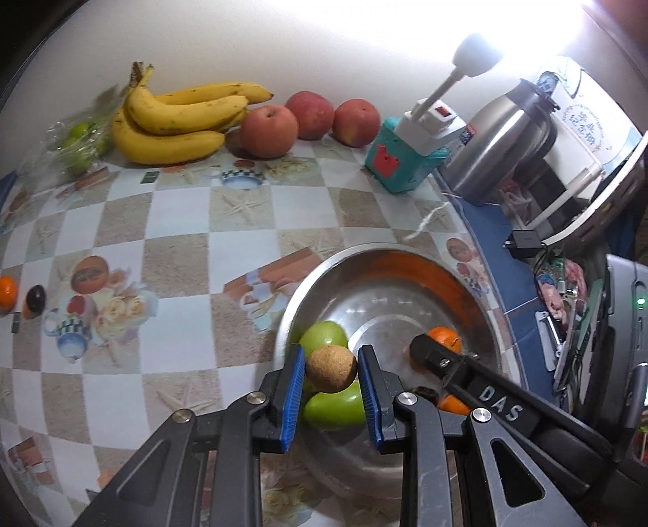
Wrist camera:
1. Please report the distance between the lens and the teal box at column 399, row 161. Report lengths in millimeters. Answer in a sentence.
Seen from the camera, the teal box at column 399, row 161 lies at a depth of 274 mm.
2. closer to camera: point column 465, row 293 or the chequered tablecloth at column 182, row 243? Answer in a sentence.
Of the chequered tablecloth at column 182, row 243 and point column 465, row 293, the one nearer the lens is the chequered tablecloth at column 182, row 243.
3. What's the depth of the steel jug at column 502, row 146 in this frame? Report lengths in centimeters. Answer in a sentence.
The distance between the lens and the steel jug at column 502, row 146 is 29.1 cm.
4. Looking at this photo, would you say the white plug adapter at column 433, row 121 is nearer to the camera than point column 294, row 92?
Yes
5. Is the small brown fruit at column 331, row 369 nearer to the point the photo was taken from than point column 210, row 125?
Yes
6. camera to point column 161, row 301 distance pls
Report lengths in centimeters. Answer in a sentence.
The distance between the lens and point column 161, row 301 is 17.2 cm.
